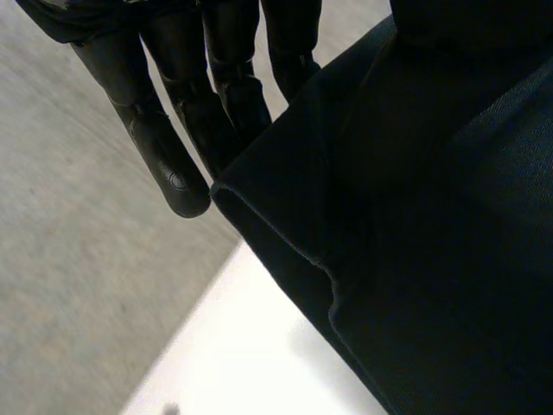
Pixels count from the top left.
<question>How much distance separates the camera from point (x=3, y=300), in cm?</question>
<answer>Its depth is about 49.0 centimeters.</answer>
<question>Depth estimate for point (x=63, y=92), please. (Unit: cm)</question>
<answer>Point (x=63, y=92) sits about 53.0 centimeters away.</answer>
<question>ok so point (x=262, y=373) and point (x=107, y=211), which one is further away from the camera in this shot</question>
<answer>Probably point (x=107, y=211).</answer>
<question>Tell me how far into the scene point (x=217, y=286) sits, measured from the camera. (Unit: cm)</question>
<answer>It's 58.9 centimeters away.</answer>
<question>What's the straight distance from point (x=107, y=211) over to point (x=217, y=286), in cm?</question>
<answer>Somewhere around 22.0 centimeters.</answer>
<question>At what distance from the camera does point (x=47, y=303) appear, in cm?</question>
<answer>Maybe 51.3 centimeters.</answer>
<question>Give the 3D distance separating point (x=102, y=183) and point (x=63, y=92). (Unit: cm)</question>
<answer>Roughly 15.4 centimeters.</answer>
